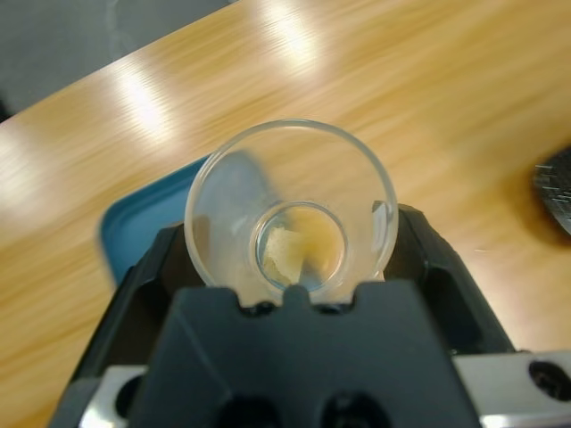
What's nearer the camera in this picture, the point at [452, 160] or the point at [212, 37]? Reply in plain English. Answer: The point at [452, 160] is in front.
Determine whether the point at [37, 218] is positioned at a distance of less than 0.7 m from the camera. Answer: yes
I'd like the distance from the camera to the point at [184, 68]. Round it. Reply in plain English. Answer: I'd say 0.30 m.
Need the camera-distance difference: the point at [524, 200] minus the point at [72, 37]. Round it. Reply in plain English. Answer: Close to -1.12 m.
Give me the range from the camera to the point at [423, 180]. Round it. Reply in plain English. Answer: Around 0.25 m.
